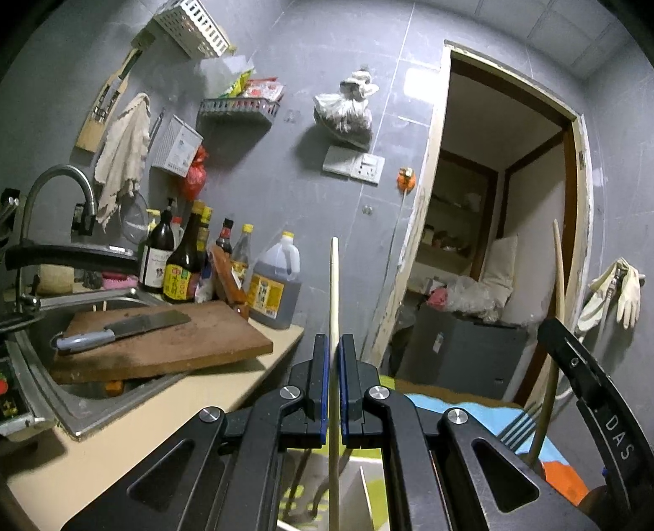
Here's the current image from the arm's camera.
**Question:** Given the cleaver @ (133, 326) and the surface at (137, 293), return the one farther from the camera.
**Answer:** the surface at (137, 293)

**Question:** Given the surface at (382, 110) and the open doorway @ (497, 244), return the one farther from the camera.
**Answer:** the open doorway @ (497, 244)

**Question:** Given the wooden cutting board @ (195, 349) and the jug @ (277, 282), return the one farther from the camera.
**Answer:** the jug

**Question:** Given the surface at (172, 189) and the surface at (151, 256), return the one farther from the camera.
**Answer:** the surface at (172, 189)

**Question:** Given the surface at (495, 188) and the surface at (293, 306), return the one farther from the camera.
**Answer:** the surface at (495, 188)

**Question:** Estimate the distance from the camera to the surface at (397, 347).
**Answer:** ~64.3 inches

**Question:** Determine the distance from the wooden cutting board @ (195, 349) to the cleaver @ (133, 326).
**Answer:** ~5.5 inches

